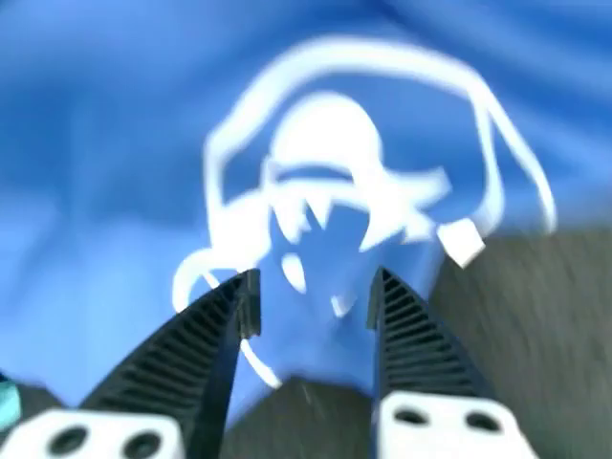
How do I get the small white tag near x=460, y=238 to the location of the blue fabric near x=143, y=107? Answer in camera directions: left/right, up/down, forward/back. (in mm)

Left: 123 millimeters, up: 50 millimeters and back: 5 millimeters

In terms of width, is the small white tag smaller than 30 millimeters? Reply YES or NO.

YES

